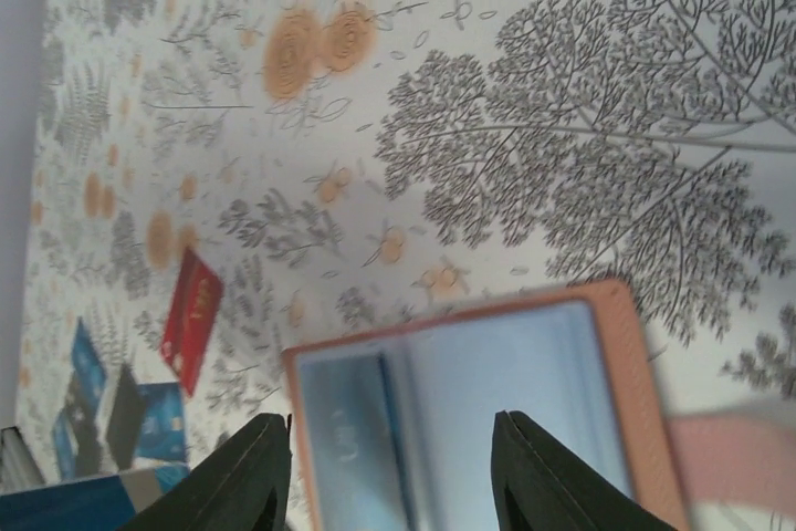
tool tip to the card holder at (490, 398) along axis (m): 0.05
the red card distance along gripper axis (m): 0.19
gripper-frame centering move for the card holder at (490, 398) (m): right: 0.03 / down: 0.04
